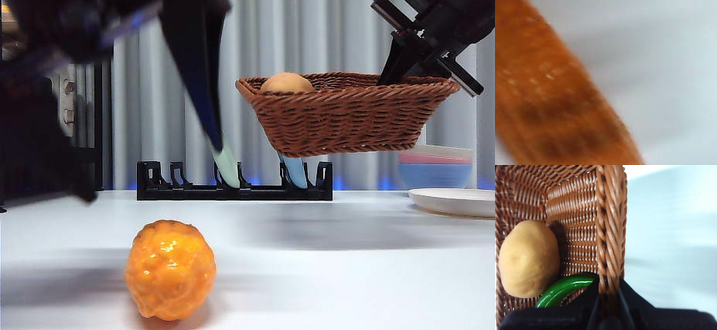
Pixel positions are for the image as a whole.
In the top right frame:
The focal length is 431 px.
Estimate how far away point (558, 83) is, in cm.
16.0
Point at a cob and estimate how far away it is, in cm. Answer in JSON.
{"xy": [544, 134], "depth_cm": 15.8}
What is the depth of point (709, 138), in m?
0.239
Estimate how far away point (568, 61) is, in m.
0.166
